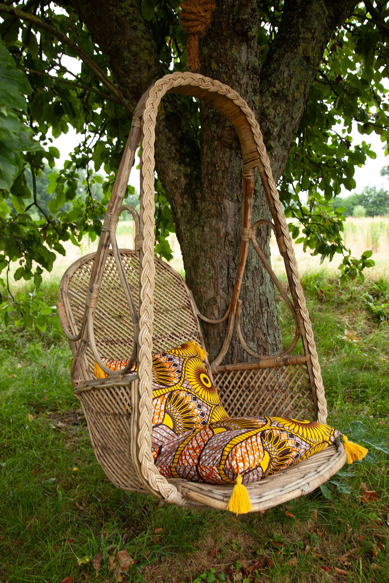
what depth is the yellow tassel @ 239,498 at
4.7 feet.
How big is the yellow tassel @ 239,498 along its longest side?
0.3 feet.
Tell me if the yellow tassel @ 239,498 would slide into a 0.21 feet opening without touching the sides. True or false?
True.
